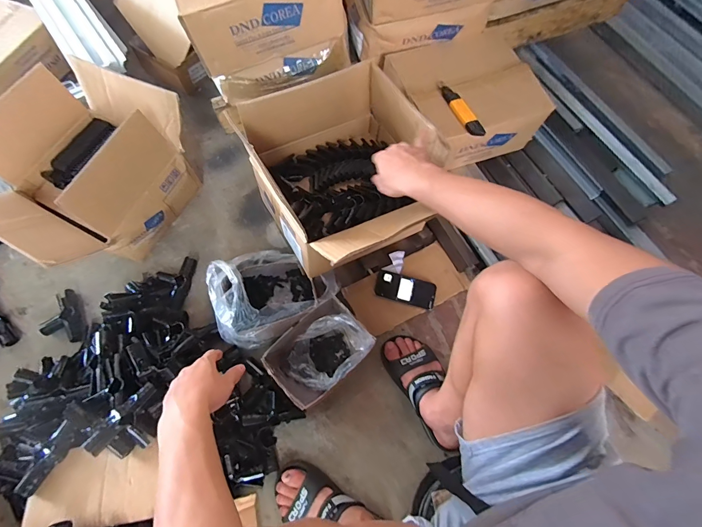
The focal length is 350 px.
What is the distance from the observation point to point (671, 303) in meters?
0.26

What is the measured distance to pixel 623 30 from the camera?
1.21 meters

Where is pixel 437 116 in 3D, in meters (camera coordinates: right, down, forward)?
(0.194, -0.332, 0.813)

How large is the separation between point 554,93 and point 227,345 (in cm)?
111.0

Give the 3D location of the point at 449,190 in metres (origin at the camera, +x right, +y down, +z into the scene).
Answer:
(0.130, -0.097, 0.477)

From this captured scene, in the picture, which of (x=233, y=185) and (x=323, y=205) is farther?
(x=233, y=185)

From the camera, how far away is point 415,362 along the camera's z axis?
0.75 metres

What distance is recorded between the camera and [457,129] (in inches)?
31.60

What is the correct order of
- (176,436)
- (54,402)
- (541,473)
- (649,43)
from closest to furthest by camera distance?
(176,436) < (541,473) < (54,402) < (649,43)

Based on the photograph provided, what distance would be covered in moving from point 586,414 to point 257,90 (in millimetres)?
891

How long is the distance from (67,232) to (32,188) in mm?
222

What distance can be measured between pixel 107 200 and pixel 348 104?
58.1cm

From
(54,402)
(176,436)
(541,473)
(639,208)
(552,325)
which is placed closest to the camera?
(176,436)

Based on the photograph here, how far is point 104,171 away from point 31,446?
54.8 cm

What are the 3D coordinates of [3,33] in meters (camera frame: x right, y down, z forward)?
(-1.062, -0.699, 1.033)

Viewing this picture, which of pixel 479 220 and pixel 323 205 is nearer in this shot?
pixel 479 220

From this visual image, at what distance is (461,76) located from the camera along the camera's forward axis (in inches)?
42.45

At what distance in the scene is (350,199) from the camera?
764 mm

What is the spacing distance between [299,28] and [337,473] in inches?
36.90

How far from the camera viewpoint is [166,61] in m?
1.08

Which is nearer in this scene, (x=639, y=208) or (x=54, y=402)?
(x=54, y=402)

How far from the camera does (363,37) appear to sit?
850mm

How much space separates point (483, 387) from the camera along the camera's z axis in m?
0.47
